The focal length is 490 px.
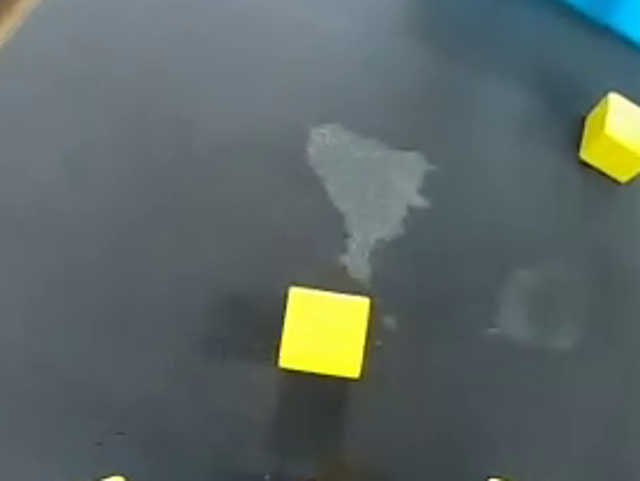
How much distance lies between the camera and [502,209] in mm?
222

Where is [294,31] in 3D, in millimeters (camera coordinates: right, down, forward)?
(-13, -116, 251)

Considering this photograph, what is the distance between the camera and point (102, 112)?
0.237m

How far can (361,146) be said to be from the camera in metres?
0.230

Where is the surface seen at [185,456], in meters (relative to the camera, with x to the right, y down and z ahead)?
(-0.058, 0.092, 0.188)

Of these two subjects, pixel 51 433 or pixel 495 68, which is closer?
pixel 51 433

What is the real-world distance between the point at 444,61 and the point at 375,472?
0.209 metres

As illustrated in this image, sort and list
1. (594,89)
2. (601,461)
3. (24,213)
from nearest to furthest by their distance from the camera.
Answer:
1. (601,461)
2. (24,213)
3. (594,89)

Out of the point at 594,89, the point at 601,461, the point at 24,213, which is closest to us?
the point at 601,461

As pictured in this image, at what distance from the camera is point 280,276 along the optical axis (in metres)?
0.211

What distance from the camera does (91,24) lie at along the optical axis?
0.257 m

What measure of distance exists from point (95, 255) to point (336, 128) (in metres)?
0.130

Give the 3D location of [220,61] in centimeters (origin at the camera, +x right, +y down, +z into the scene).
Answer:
(-5.2, -9.7, 24.5)

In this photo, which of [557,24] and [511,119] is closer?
[511,119]

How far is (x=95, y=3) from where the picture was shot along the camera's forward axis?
26.2cm

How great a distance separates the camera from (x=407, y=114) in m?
0.236

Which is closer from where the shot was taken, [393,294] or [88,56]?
[393,294]

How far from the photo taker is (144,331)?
20.4 centimetres

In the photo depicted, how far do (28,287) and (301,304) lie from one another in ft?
0.459

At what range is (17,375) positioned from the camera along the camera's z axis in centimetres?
19.7

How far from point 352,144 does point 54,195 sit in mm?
152

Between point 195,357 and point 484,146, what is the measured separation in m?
0.170

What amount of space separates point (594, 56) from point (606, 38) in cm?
2.5
